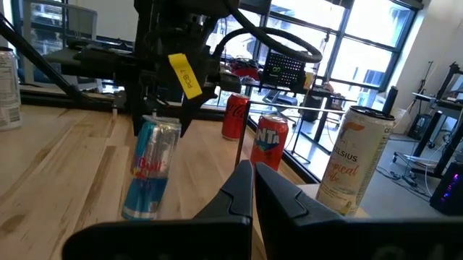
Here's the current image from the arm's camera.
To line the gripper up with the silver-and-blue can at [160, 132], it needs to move 102 mm to the left.
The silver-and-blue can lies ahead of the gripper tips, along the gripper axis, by 169 mm.
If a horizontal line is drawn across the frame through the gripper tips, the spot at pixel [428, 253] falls below it.
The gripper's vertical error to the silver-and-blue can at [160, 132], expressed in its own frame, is 46 mm down.
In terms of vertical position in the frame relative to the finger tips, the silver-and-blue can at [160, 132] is further up.
